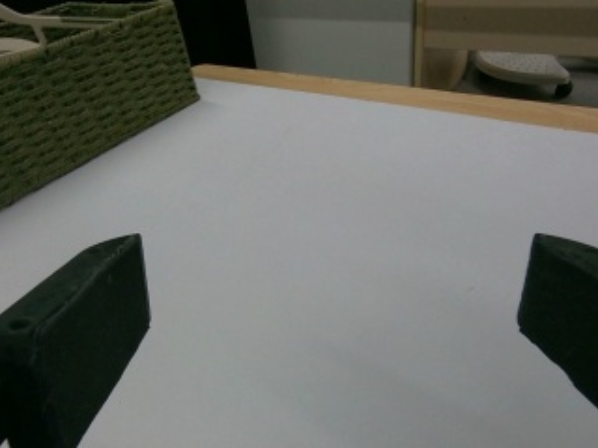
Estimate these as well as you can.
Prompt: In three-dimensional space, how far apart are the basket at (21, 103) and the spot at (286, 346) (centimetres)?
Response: It's about 35.1 centimeters.

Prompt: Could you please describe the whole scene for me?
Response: Two dark gripper fingers are spread apart over a white tabletop with a light wood edge. A green woven basket sits at the upper left with something pale inside it. Beyond the table, there is a pale panel and part of some light-coloured furniture.

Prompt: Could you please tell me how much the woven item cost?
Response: I can't tell its price from a photo.

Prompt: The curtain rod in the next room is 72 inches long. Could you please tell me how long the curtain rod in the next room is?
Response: It is 72 inches long.

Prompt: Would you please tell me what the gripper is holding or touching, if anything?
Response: The gripper doesn't appear to be holding anything, as the space between its fingers is empty.

